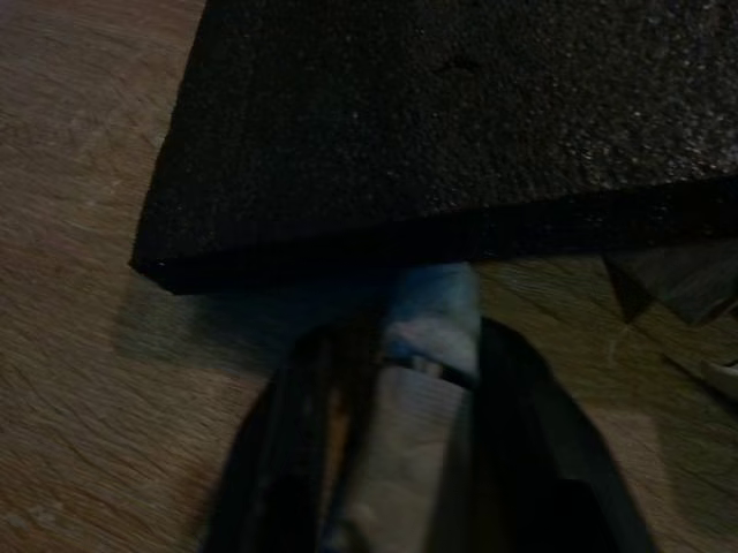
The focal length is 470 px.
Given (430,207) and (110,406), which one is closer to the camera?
(430,207)

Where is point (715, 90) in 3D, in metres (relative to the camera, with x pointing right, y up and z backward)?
(0.054, 0.028, -0.073)

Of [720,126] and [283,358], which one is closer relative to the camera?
[720,126]

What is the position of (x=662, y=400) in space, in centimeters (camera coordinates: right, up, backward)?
(6.1, -2.7, -9.8)

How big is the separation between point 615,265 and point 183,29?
17.4 cm

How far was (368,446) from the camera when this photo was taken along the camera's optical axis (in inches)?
3.33

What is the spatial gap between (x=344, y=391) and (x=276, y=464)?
3.2 centimetres

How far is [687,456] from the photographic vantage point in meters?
0.093

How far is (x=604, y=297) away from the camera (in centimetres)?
11.0

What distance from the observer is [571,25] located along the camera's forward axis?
0.088 meters

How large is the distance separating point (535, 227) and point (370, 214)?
0.029 metres

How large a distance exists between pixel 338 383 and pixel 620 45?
0.085 meters

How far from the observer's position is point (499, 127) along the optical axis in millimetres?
82

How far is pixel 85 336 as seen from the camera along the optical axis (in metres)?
0.123

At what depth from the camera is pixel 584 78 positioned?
0.082 m

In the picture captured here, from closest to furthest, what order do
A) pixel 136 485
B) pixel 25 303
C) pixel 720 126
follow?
1. pixel 720 126
2. pixel 136 485
3. pixel 25 303

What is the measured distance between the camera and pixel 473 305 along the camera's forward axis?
9.0 cm

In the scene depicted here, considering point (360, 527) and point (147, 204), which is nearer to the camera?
point (360, 527)

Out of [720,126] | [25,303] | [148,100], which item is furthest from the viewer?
[148,100]

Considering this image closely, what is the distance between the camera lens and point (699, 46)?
78 mm

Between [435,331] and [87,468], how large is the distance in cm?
8.6

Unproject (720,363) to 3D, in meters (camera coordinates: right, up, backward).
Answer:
(0.072, -0.019, -0.096)

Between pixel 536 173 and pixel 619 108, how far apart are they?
1.8cm
